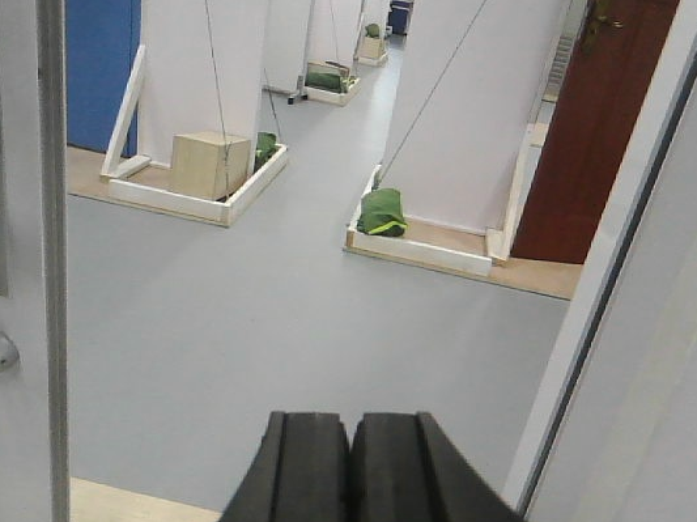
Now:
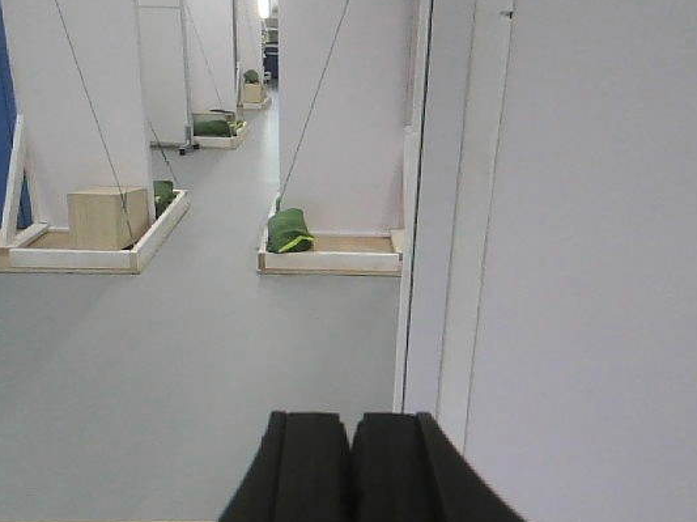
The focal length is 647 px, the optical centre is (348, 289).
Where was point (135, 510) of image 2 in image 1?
[185, 489]
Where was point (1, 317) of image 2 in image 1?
[91, 247]
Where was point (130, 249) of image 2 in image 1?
[223, 201]
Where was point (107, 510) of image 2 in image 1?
[158, 482]
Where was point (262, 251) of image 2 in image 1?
[351, 229]
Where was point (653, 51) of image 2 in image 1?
out of view
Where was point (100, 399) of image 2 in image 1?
[169, 357]
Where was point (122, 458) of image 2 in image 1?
[181, 427]
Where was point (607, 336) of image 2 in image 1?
out of view
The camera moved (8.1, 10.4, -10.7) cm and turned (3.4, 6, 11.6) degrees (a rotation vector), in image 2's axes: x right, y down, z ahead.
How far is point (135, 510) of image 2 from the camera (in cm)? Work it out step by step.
Same point in image 1: (185, 489)
Lens distortion: small
Without the rotation = (185, 489) rotated by (-3.4, -6, -11.6) degrees = (157, 576)
Parallax in y = 576 - 510 = 66 px
Pixels from centre = 576 - 289 = 287 px
Depth = (focal length * move down - pixels from centre * move ahead) / parallax = (647 * 10.4 - 287 * (-10.7)) / 66 = (6728.8 - (-3070.9)) / 66 = 9799.7 / 66 = 148.5 cm
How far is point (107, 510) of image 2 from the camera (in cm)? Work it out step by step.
Same point in image 1: (158, 482)
Lens distortion: small
Without the rotation = (158, 482) rotated by (-3.4, -6, -11.6) degrees = (127, 576)
Parallax in y = 576 - 510 = 66 px
Pixels from centre = 576 - 289 = 287 px
Depth = (focal length * move down - pixels from centre * move ahead) / parallax = (647 * 10.4 - 287 * (-10.7)) / 66 = (6728.8 - (-3070.9)) / 66 = 9799.7 / 66 = 148.5 cm
